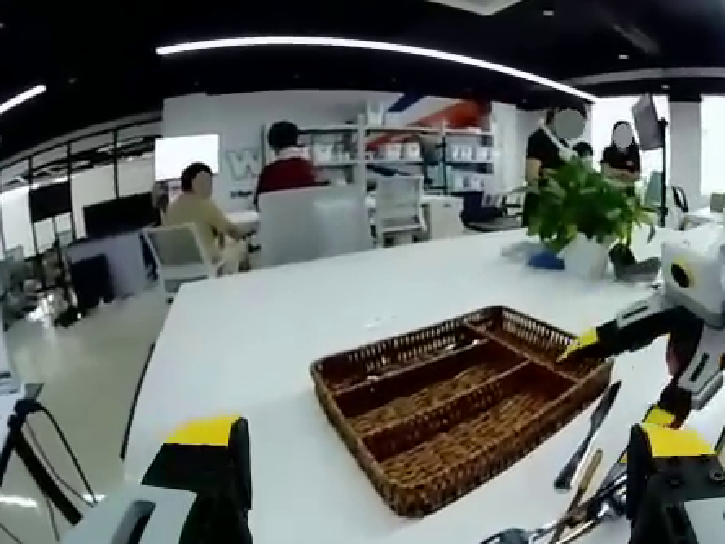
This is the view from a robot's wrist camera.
Quick one: the surface at [217, 383] or the surface at [241, 35], which is farther out from the camera?
surface at [241, 35]
Tell me the distance from the viewpoint to the surface at [577, 88]. I need it in meters. Digits only.
4.05
Which of the two, the surface at [654, 372] or the surface at [649, 401], is further from the camera?
surface at [654, 372]
If you measured from the camera, would the surface at [193, 35] or the surface at [512, 77] be closer?
surface at [193, 35]
What's the spatial distance between the surface at [654, 372] and the surface at [217, 383] (meters)? Digits only.
0.68
